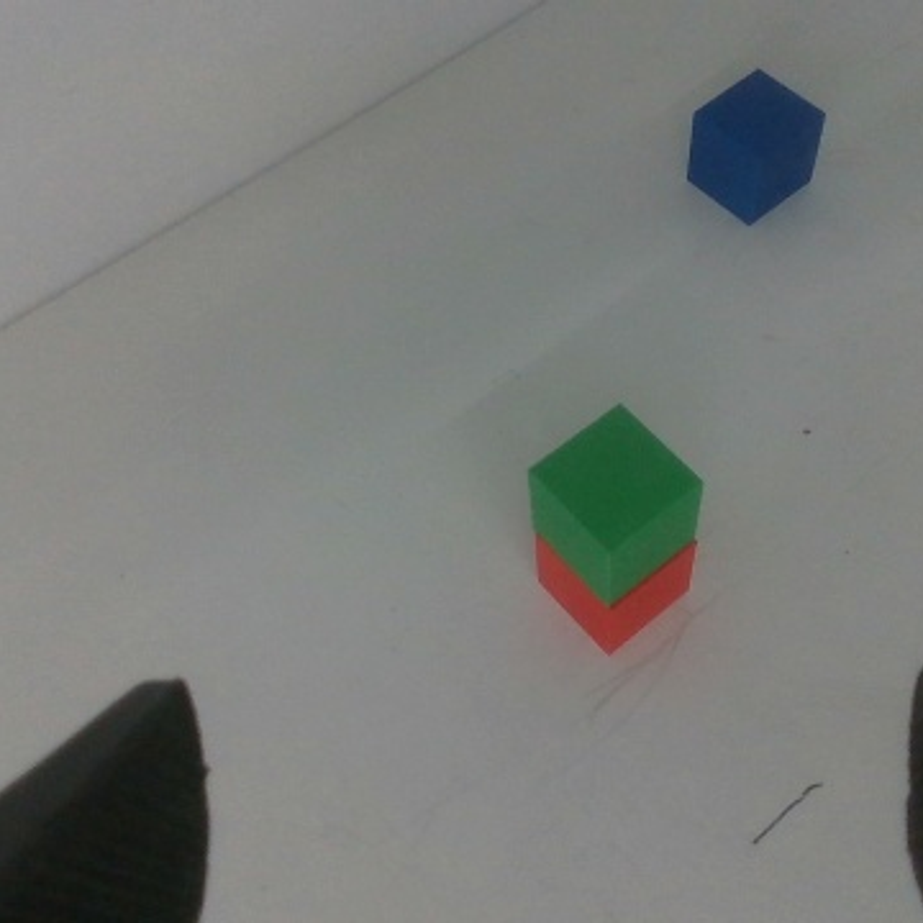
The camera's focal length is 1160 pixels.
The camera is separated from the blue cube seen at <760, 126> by 63 centimetres.
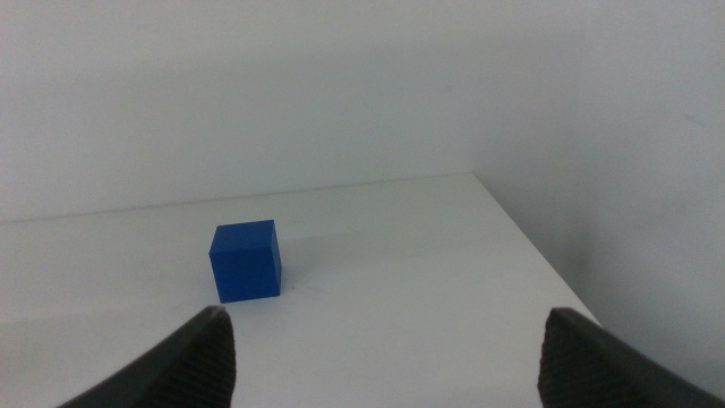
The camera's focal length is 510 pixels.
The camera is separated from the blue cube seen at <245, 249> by 43 centimetres.
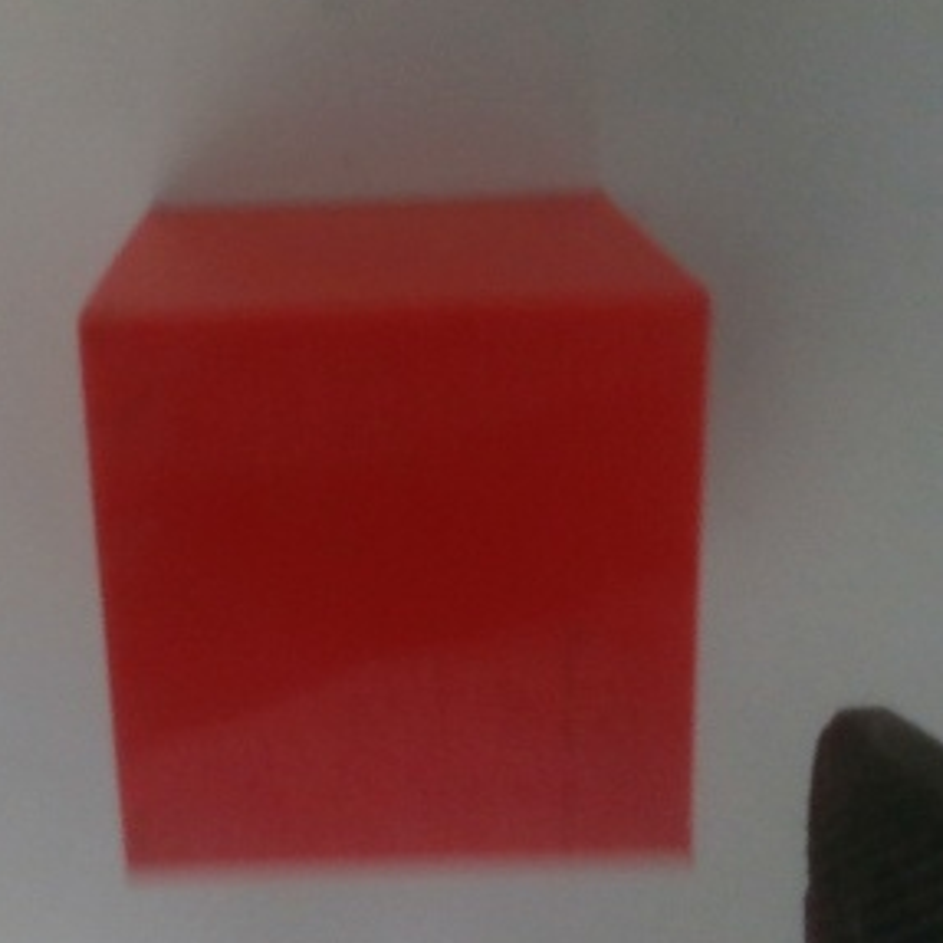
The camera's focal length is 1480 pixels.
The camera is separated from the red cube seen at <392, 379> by 12 centimetres.
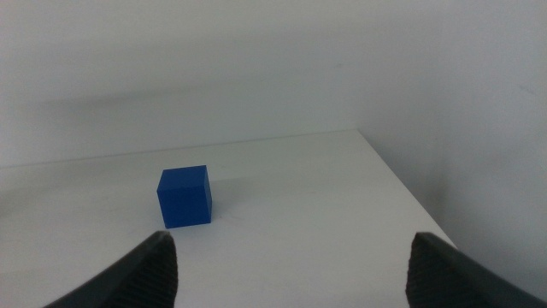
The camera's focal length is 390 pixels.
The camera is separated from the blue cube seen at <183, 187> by 43 centimetres.
